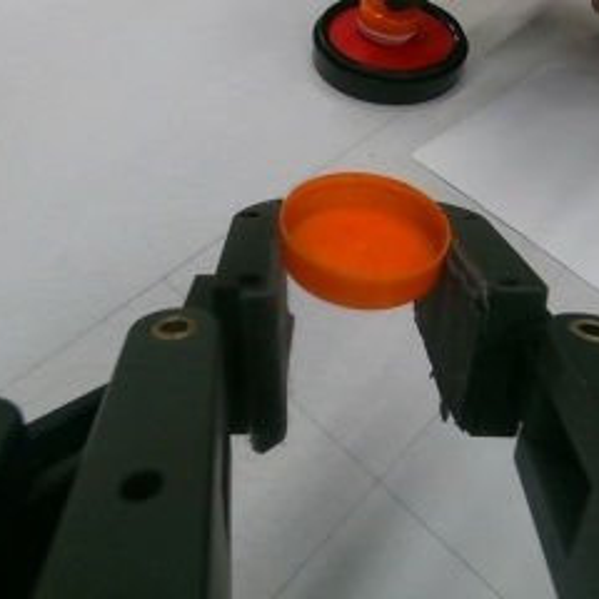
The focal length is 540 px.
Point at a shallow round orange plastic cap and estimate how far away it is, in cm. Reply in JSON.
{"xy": [363, 225], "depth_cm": 11.0}
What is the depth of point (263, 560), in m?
0.13
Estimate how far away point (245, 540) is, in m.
0.13
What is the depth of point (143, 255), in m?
0.18
